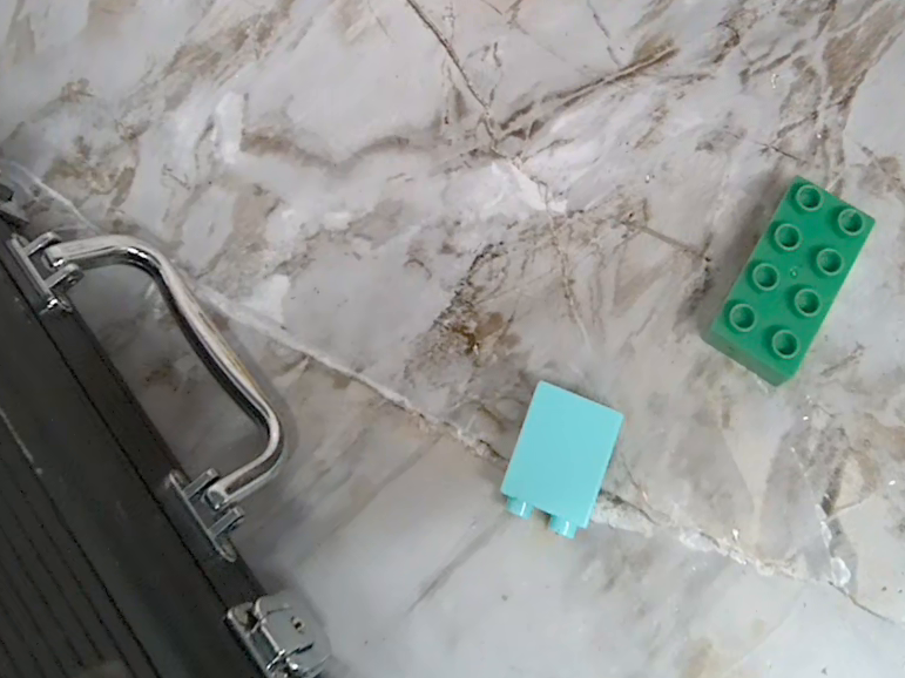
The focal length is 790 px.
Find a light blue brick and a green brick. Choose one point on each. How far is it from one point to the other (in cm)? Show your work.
Light blue brick: at (564, 451), depth ≈ 27.0 cm
Green brick: at (790, 279), depth ≈ 27.9 cm
Gap in the image plane ≈ 9.7 cm
Depth gap = 27.9 − 27.0 = 0.9 cm
Distance = √(gap in the image plane² + depth gap²) = √(9.7² + 0.9²) = 9.7 cm
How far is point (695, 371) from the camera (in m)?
0.291
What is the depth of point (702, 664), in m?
0.264
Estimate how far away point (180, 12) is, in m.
0.342
